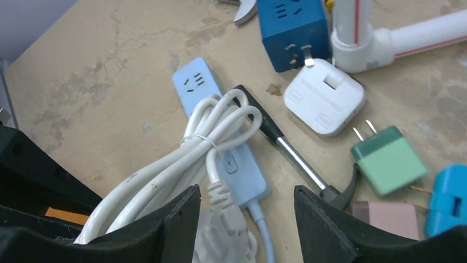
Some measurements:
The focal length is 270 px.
Which direction, left or right as seen in the image, should the blue power strip seen at 194,80 be nudged to get it farther from the white plug seen at 325,96? left
If a tool sweeps the blue plug seen at 292,17 leftward in the camera image, does the blue plug seen at 292,17 get closer to the blue power strip seen at 194,80? yes
If the robot grabbed at the view's centre and missed the white plug seen at 325,96, on which side of the white plug seen at 325,96 did that attempt land, right or left? left
